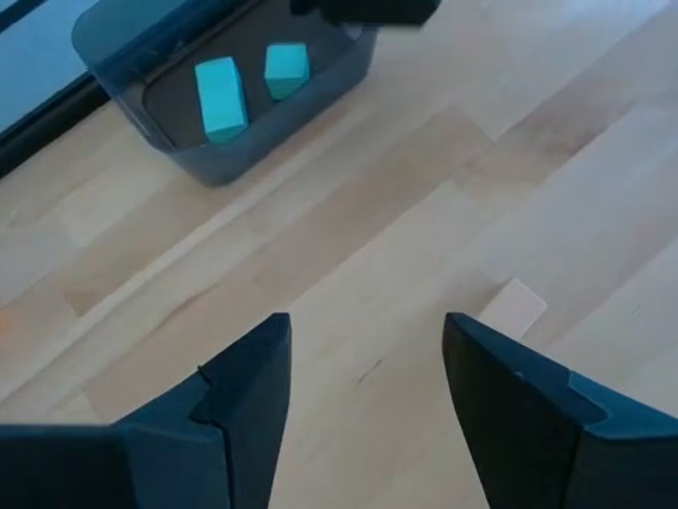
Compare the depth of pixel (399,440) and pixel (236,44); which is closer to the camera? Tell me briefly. The nearer one is pixel (399,440).
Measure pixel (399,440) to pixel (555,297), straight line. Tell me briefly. approx 153 mm
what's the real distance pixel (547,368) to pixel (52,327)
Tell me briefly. roughly 373 mm
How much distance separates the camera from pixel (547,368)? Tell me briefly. 77 mm, roughly.
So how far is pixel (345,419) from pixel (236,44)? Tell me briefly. ~324 mm
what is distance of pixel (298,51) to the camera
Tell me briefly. Looks like 354 mm.
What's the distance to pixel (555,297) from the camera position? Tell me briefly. 337 mm, roughly.
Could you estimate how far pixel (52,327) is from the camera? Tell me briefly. Depth: 344 mm.
